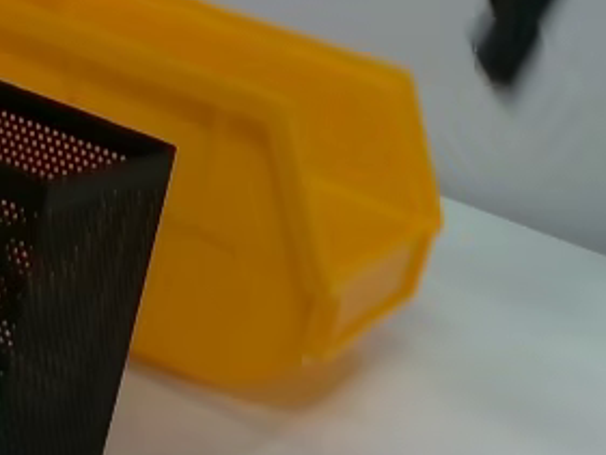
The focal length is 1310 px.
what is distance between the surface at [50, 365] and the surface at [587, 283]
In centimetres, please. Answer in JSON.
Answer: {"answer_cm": 44.5}
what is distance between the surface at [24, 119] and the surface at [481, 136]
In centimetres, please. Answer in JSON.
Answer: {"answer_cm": 49.6}
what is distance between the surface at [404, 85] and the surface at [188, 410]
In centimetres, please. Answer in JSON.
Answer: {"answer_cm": 17.5}
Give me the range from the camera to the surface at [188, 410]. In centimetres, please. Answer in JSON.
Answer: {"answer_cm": 48.1}
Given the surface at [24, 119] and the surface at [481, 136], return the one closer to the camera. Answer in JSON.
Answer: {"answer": "surface at [24, 119]"}
